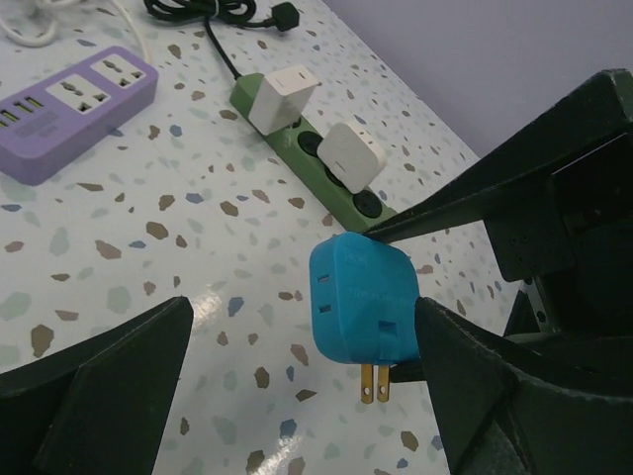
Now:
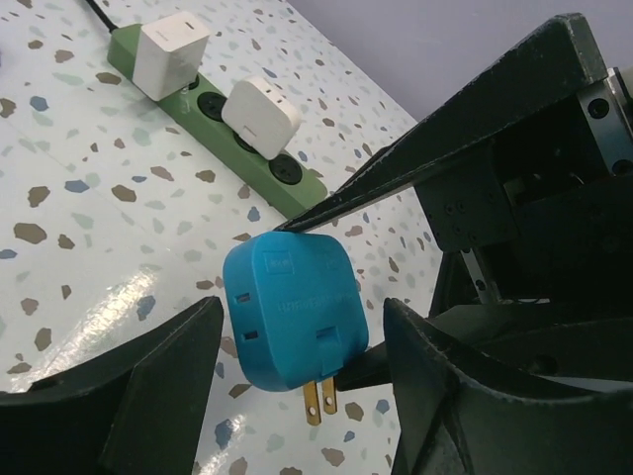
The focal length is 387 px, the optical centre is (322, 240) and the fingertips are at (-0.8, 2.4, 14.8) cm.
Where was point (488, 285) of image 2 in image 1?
[548, 316]
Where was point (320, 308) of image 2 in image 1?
[385, 304]
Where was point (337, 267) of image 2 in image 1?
[404, 277]
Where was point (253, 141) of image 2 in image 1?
[342, 175]
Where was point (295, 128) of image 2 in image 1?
[381, 167]
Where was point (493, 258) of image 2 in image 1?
[553, 289]
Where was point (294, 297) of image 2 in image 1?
[364, 288]
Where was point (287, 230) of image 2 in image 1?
[365, 235]
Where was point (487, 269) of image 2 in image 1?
[547, 299]
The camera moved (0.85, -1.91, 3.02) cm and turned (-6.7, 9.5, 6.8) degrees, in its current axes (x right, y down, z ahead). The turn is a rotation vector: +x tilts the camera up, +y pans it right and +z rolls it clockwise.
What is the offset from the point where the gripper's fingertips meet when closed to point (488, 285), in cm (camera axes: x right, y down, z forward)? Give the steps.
Same point in image 1: (548, 316)
Lens distortion: small
With the camera's turn undone = (548, 316) rotated by (6.7, -9.5, -6.8) degrees = (471, 245)
Shift in y = 245 − 285 = -40 px
Pixels from centre = 245 − 240 = 5 px
Depth = (focal length × move down − pixels from centre × move ahead) ÷ shift = (387 × (-1.91) − 5 × 3.02) ÷ (-40) = (-739.17 − 15.1) ÷ (-40) = -754.27 ÷ (-40) = 18.9 cm
Right of the camera = (x − centre x) × depth ÷ focal length = (488 − 322) × 18.9 ÷ 387 = 8.1 cm
Down from the camera = (y − centre y) × depth ÷ focal length = (285 − 240) × 18.9 ÷ 387 = 2.2 cm
Offset = (right, down, depth) − fingertips = (8.1, 2.2, 18.9) − (-0.8, 2.4, 14.8) = (8.9, -0.2, 4.1) cm
Between the fingers? no
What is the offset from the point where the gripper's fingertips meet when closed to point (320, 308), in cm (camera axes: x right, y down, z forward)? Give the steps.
Same point in image 1: (385, 304)
Lens distortion: small
With the camera's turn undone = (385, 304) rotated by (6.7, -9.5, -6.8) degrees = (324, 254)
Shift in y = 254 − 308 = -54 px
Pixels from centre = 254 − 240 = 14 px
Depth = (focal length × move down − pixels from centre × move ahead) ÷ shift = (387 × (-1.91) − 14 × 3.02) ÷ (-54) = (-739.17 − 42.28) ÷ (-54) = -781.45 ÷ (-54) = 14.5 cm
Right of the camera = (x − centre x) × depth ÷ focal length = (320 − 322) × 14.5 ÷ 387 = -0.1 cm
Down from the camera = (y − centre y) × depth ÷ focal length = (308 − 240) × 14.5 ÷ 387 = 2.5 cm
Offset = (right, down, depth) − fingertips = (-0.1, 2.5, 14.5) − (-0.8, 2.4, 14.8) = (0.7, 0.1, -0.3) cm
Between the fingers? yes
